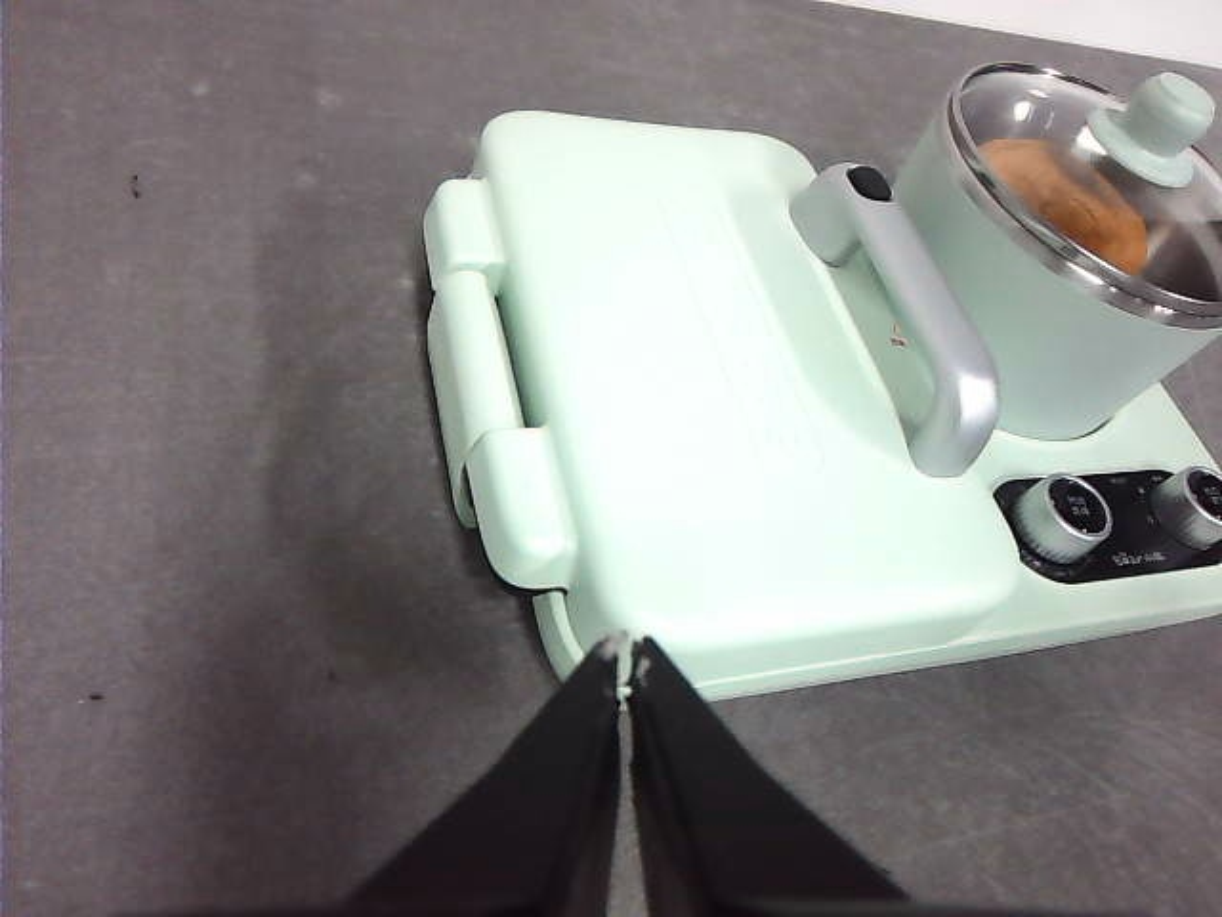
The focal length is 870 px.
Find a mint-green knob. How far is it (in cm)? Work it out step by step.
Location: (1148, 134)
Opposite edges: (1132, 171), (1166, 73)
Size in the image = √((1166 - 1132)² + (171 - 73)²) = 104 px
Physical size ≈ 4.1 cm
Distance from the camera = focal length · physical size / size in the image = 870 · 4.1 / 104 = 34.3 cm
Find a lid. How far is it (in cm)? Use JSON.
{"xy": [1096, 180], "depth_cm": 37.8}
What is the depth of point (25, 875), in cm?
25.2
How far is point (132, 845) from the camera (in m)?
0.26
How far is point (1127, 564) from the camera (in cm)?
37.2
